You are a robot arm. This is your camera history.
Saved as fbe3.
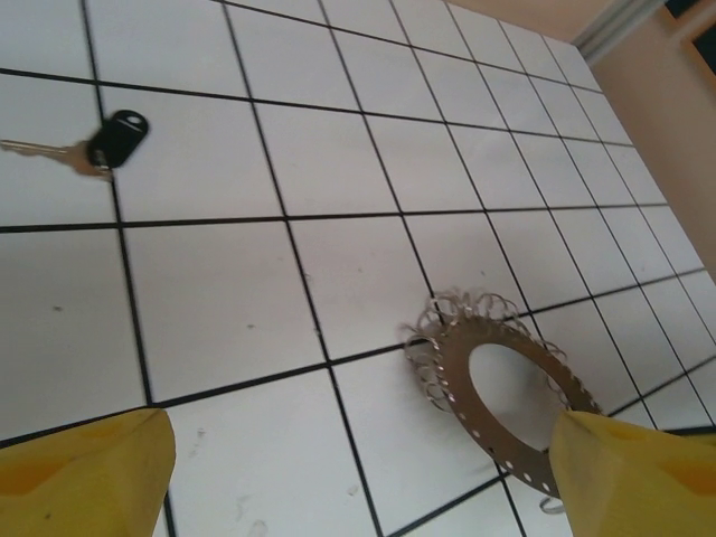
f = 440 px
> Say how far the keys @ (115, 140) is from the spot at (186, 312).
112mm
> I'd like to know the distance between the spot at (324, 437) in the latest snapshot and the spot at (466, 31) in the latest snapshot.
508mm
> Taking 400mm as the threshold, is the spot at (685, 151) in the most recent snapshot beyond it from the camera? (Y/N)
Y
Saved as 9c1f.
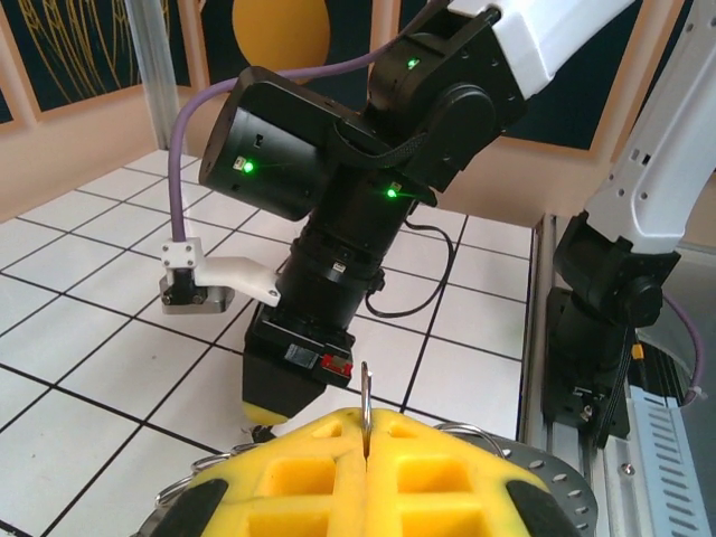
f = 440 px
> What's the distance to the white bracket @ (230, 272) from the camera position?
273mm
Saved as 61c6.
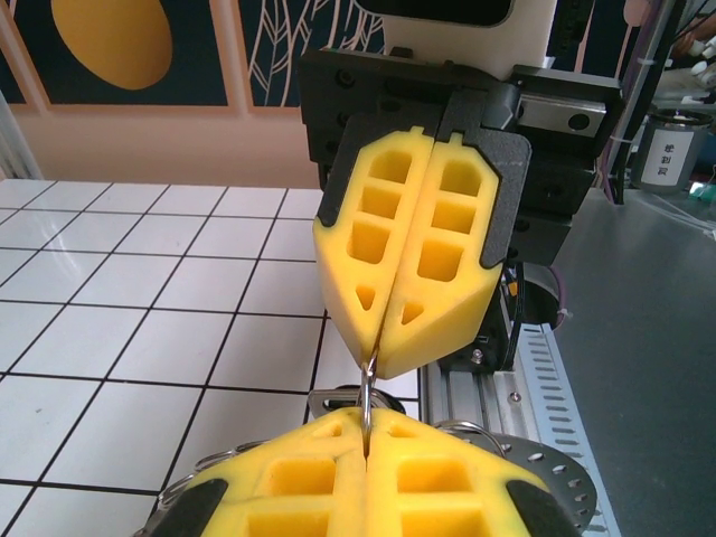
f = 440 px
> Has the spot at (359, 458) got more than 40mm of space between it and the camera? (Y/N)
Y
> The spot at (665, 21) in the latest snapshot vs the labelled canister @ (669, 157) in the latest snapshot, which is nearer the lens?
the spot at (665, 21) in the latest snapshot
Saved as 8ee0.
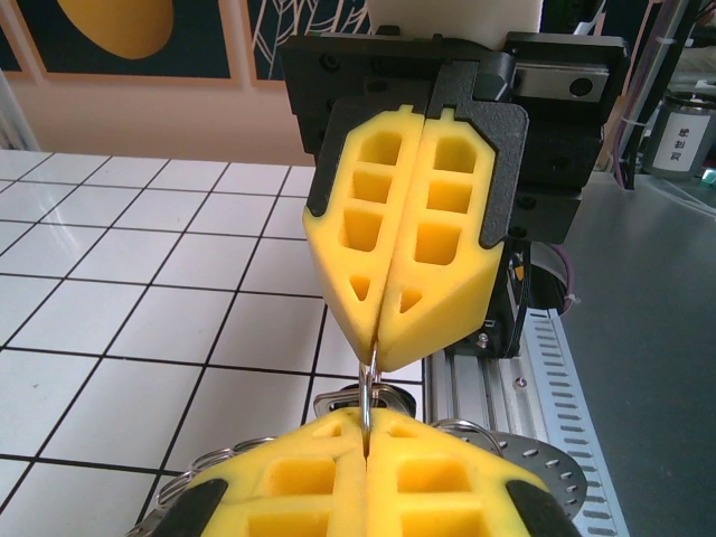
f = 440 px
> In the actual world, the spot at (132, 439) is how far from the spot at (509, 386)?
318mm
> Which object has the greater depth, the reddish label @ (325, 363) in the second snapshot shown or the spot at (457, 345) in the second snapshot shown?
the spot at (457, 345) in the second snapshot shown
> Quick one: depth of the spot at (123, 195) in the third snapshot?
705mm
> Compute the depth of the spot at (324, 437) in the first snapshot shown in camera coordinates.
247mm
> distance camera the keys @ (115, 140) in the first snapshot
258mm
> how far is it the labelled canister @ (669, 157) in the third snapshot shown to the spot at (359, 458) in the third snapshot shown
771mm
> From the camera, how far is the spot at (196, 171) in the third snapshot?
779mm
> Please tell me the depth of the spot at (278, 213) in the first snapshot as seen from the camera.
294mm
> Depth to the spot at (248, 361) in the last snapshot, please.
410mm
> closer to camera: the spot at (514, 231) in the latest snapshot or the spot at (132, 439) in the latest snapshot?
the spot at (514, 231) in the latest snapshot
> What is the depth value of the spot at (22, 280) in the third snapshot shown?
538mm
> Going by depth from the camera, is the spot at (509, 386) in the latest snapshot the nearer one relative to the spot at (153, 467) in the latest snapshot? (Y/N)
N
